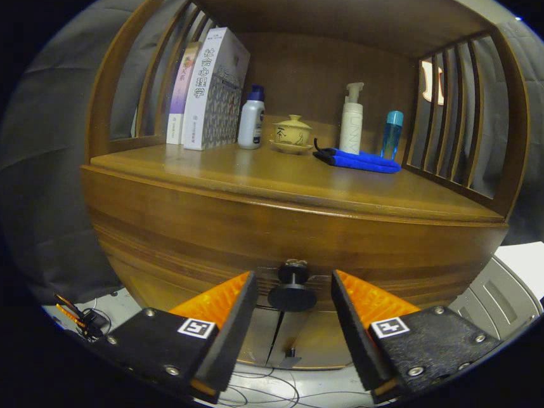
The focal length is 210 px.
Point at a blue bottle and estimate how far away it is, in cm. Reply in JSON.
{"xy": [391, 134], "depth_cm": 38.1}
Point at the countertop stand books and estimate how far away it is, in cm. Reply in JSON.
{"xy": [208, 93], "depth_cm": 26.4}
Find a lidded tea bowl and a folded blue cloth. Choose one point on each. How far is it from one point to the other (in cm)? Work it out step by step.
Lidded tea bowl: pixel (291, 134), depth ≈ 36.5 cm
Folded blue cloth: pixel (357, 161), depth ≈ 33.0 cm
Offset in the image plane ≈ 12.4 cm
Depth offset = 36.5 - 33.0 = 3.5 cm
Total distance = sqrt(offset in the image plane^2 + depth offset^2) = sqrt(12.4^2 + 3.5^2) = 12.9 cm
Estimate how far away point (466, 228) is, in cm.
15.3
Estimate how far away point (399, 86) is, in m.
0.42
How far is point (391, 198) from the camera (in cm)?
17.9
